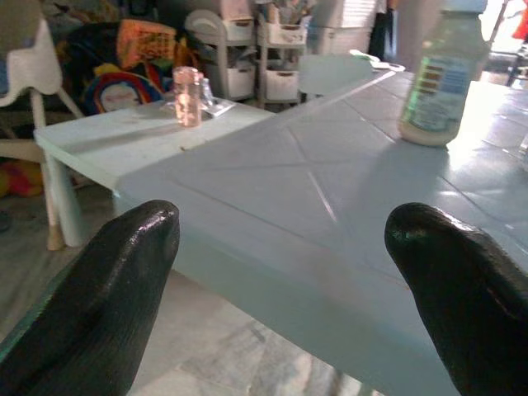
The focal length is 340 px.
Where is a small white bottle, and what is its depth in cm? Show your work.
Location: (455, 49)
Opposite edges: (421, 60), (471, 79)
Size in pixels = √((471 - 421)² + (79 - 60)²) = 53 px
Actual size ≈ 4.7 cm
Distance = focal length · actual size / size in pixels = 340 · 4.7 / 53 = 30.2 cm
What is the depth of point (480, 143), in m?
0.347
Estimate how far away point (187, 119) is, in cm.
114.4
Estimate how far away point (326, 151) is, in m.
0.301
